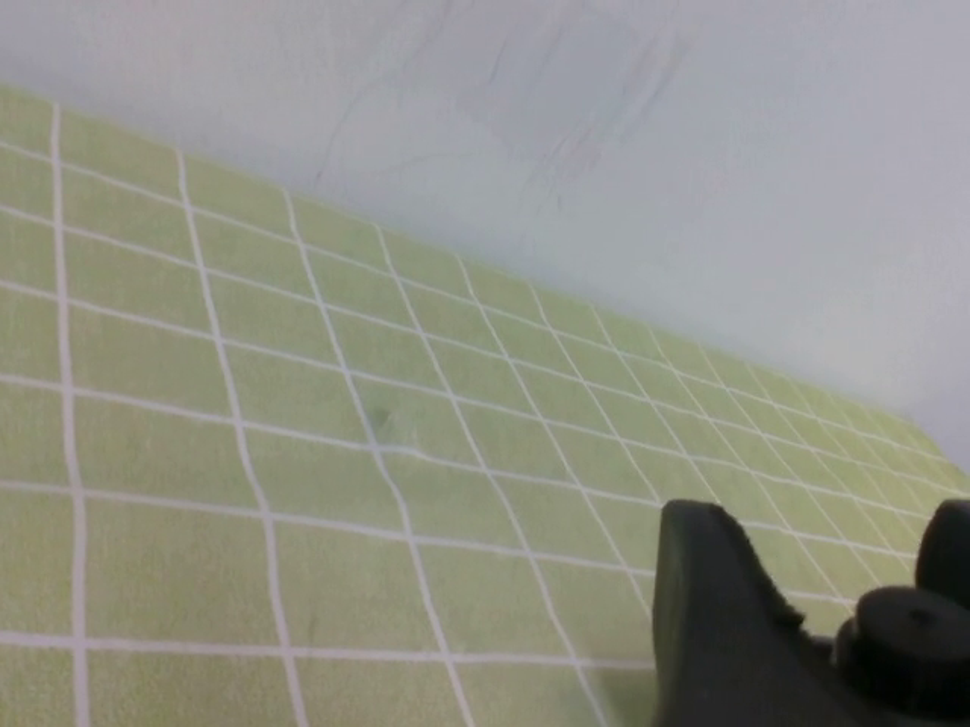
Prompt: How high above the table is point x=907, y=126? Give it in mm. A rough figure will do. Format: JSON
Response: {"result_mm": 168}

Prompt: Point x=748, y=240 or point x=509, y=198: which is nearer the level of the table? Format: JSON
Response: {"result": "point x=509, y=198"}

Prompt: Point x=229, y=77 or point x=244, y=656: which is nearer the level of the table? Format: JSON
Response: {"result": "point x=244, y=656"}

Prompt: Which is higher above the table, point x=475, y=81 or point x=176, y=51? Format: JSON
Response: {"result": "point x=475, y=81"}

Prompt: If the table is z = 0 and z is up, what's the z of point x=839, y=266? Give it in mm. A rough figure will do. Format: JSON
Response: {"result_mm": 80}

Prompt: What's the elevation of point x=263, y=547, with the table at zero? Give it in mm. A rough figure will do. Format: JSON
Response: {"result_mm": 0}

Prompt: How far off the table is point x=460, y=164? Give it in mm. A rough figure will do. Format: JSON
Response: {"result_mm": 43}

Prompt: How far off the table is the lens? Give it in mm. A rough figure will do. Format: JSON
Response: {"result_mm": 174}

